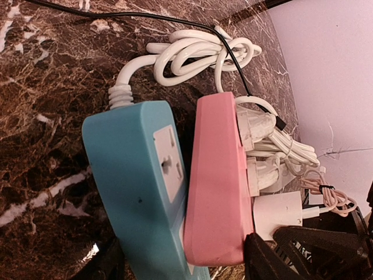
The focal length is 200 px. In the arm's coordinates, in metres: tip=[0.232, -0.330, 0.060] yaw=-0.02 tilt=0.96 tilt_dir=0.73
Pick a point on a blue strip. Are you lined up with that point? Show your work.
Blue strip: at (131, 175)
Where the gripper would land if lowered straight down: (186, 246)
Error right in the picture: about -0.030 m
Error up in the picture: about 0.037 m
Picture right, in the arm's axes = (cos(yaw), sin(yaw)) = (cos(-0.02), sin(-0.02)) = (1.000, -0.020)
Picture up, in the arm's axes = (-sin(yaw), cos(yaw)) = (0.020, 1.000)
Move = error right * picture right + error up * picture up = -0.030 * (1.000, -0.020) + 0.037 * (0.020, 1.000) = (-0.029, 0.038) m
Target = tip + move = (0.232, -0.330) + (-0.029, 0.038) = (0.203, -0.292) m
Distance to move = sqrt((-0.029)^2 + 0.038^2) = 0.048 m
Lined up (within 0.02 m)? 0.048 >= 0.02, so no
